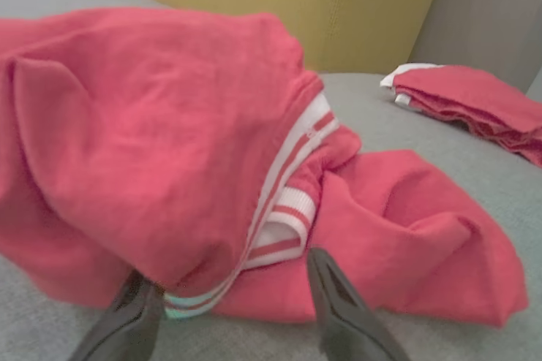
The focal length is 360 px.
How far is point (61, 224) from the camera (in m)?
0.094
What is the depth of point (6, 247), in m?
0.090
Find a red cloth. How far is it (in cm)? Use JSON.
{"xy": [132, 120], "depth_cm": 9.6}
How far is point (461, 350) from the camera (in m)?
0.132
